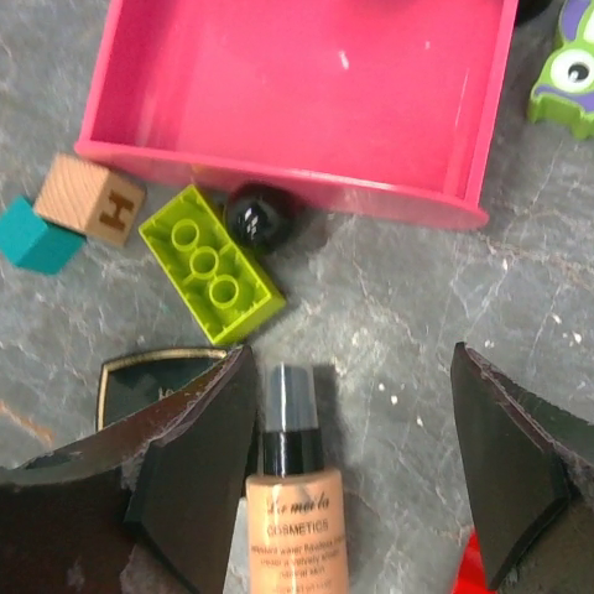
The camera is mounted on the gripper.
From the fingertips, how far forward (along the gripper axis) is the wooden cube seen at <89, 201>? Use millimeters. about 99 mm
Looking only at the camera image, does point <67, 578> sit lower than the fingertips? yes
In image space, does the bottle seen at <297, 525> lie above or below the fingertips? below
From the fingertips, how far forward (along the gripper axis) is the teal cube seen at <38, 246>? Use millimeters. about 91 mm
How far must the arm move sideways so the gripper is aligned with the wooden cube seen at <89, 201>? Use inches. left: 4.6 in
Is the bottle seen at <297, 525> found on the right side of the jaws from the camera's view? no
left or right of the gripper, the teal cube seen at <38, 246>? left
